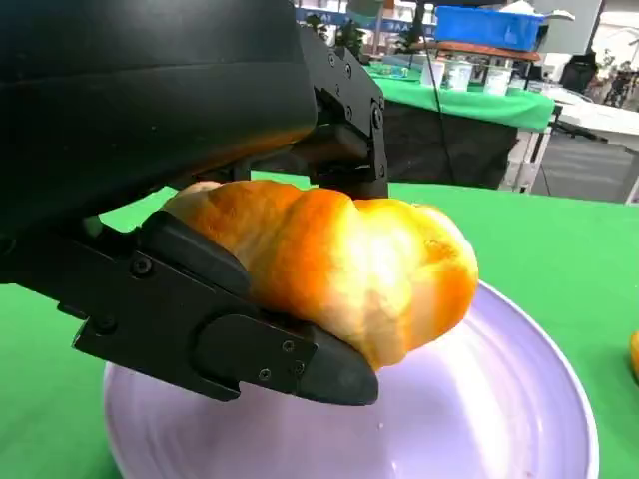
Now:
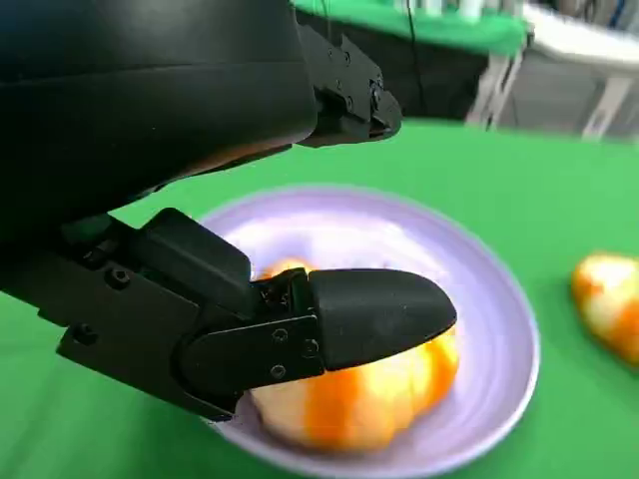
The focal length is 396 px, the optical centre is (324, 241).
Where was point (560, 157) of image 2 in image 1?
[600, 222]
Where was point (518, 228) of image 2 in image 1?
[558, 290]
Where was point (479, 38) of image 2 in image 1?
[507, 111]
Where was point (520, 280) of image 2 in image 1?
[564, 349]
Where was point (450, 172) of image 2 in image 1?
[478, 231]
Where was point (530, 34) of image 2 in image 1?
[558, 106]
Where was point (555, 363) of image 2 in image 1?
[621, 459]
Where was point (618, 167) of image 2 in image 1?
out of view
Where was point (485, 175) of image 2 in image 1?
[517, 235]
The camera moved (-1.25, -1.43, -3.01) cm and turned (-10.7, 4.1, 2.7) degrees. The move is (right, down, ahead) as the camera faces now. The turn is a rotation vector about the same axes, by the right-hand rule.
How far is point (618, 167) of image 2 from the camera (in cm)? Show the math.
Same point in image 1: out of view, so can't triangulate
Estimated depth ≈ 46.4 cm
